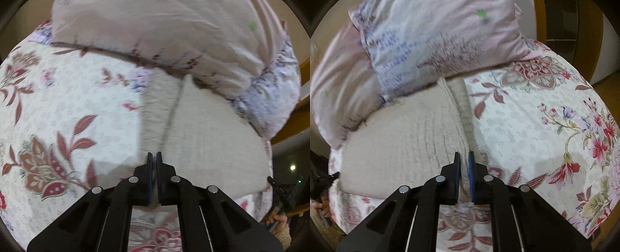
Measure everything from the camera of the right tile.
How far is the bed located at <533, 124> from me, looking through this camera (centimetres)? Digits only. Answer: 15.4
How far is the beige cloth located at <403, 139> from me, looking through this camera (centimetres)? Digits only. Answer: 19.8
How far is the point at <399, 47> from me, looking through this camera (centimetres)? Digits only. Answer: 18.5
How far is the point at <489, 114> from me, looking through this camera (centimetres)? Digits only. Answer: 18.5
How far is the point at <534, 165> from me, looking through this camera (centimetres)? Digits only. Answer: 12.4
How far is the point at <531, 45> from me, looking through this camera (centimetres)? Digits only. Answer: 25.6
